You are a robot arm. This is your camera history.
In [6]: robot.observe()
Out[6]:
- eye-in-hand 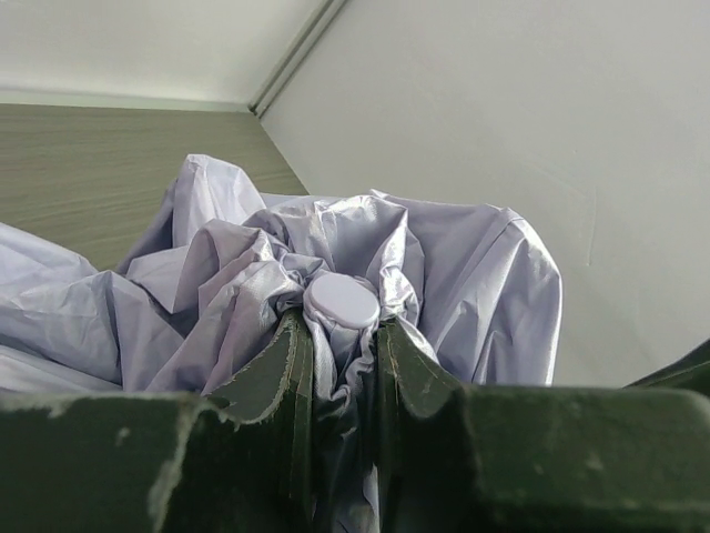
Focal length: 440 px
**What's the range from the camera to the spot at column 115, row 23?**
Its depth is about 54.6 cm.

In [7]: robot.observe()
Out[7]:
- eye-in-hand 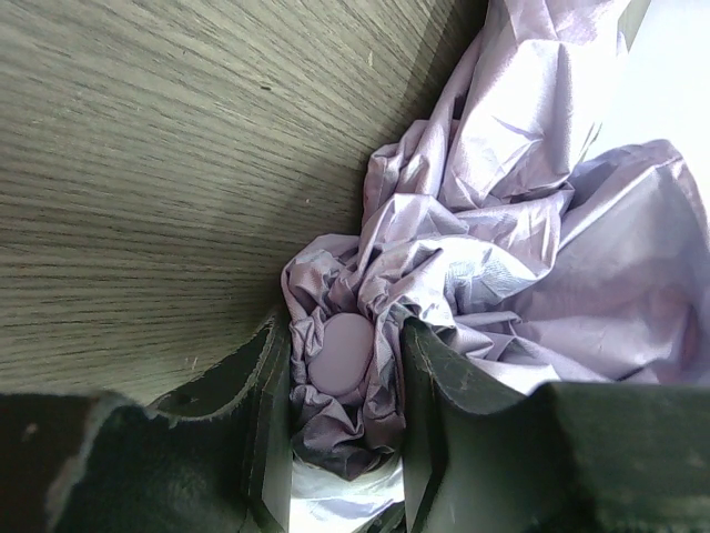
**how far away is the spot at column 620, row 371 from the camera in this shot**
Around 15.8 cm.

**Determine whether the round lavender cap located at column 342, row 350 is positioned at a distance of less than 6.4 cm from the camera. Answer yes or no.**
no

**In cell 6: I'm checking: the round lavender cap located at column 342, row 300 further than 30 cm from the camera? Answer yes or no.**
no

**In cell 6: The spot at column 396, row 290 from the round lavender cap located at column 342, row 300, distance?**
Roughly 2.0 cm.

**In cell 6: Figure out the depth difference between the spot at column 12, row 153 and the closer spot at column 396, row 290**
It's 33.7 cm farther away.

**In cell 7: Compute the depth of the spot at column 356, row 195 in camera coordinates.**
Roughly 17.0 cm from the viewpoint.

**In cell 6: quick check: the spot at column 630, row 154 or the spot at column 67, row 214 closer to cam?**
That would be the spot at column 67, row 214.

